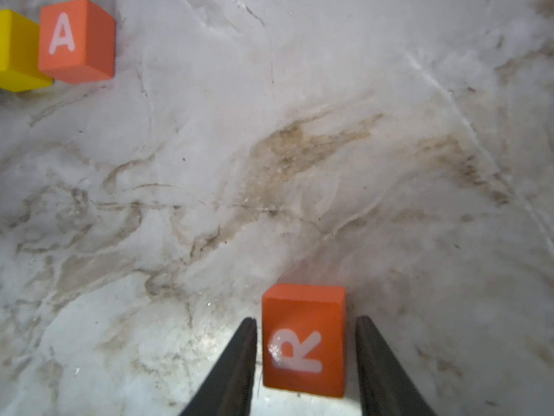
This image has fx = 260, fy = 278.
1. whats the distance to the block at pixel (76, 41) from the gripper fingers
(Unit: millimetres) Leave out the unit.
157
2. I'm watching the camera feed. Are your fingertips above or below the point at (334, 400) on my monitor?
above
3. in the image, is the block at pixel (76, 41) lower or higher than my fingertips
higher
